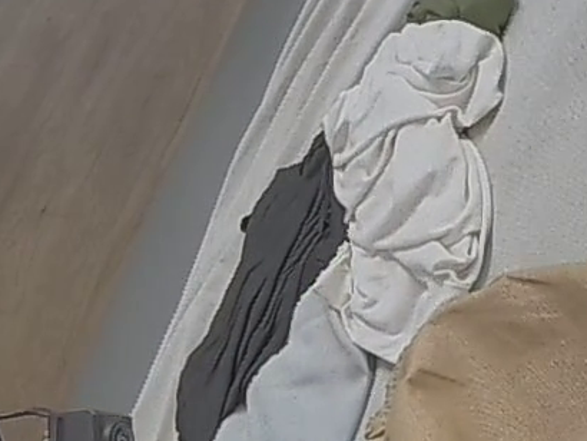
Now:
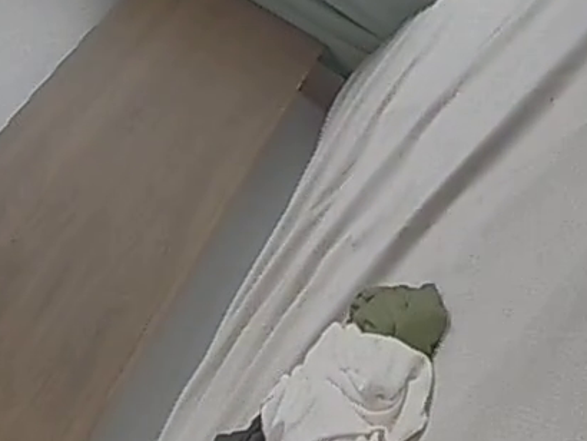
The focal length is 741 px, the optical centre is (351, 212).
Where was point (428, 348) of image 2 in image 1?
[497, 28]
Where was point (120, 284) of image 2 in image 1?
[165, 49]
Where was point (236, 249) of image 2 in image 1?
[281, 8]
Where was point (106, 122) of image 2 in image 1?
out of view
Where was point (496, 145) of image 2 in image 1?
out of view
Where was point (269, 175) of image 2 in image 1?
out of view
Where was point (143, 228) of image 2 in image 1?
out of view
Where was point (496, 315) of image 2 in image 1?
out of view
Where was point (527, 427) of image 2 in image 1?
out of view
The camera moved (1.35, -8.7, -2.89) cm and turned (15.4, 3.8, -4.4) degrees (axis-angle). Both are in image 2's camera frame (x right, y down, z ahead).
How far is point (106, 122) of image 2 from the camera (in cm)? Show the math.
Match in image 1: out of view, so can't triangulate
Depth by eye ≈ 126.4 cm
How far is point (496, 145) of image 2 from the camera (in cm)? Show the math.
Match in image 1: out of view, so can't triangulate
Depth by eye ≈ 69.9 cm
